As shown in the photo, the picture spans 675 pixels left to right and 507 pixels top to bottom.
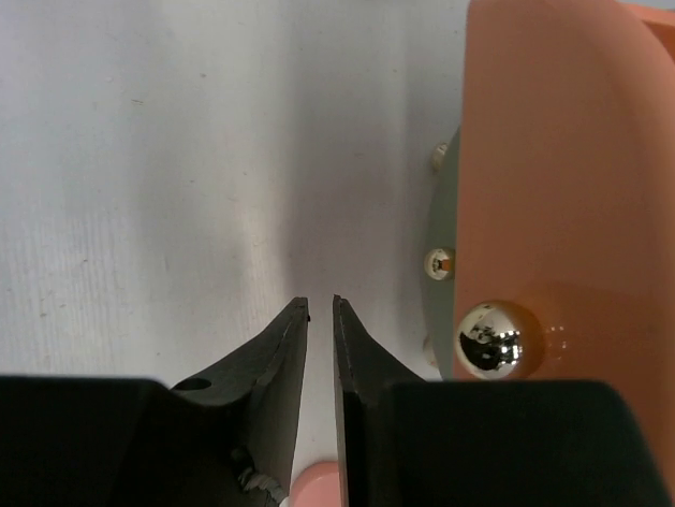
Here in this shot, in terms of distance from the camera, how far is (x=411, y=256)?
331 mm

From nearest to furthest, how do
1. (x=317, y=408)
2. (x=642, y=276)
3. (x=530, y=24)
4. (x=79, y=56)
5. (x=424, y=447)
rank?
(x=424, y=447), (x=642, y=276), (x=530, y=24), (x=79, y=56), (x=317, y=408)

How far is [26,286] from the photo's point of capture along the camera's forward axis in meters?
0.253

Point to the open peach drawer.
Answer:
(562,158)

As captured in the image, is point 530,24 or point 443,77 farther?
point 443,77

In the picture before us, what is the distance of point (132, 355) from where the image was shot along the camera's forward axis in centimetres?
27.5

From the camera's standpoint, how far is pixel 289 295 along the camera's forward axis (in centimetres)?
30.4

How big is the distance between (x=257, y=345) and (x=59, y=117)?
9.31 inches

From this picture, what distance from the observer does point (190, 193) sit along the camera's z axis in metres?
0.278

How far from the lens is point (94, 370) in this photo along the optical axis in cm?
26.9

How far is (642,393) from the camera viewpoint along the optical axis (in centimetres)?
8.6

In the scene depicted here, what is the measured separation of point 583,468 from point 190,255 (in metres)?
0.277

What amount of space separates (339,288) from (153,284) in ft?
0.423

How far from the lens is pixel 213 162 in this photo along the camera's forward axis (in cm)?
28.0

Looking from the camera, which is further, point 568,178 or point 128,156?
point 128,156

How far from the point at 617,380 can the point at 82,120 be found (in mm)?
293

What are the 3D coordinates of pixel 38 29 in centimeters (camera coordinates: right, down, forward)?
(-17.4, -13.0, 24.4)

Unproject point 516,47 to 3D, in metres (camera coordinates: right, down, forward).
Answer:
(0.051, -0.058, 0.118)
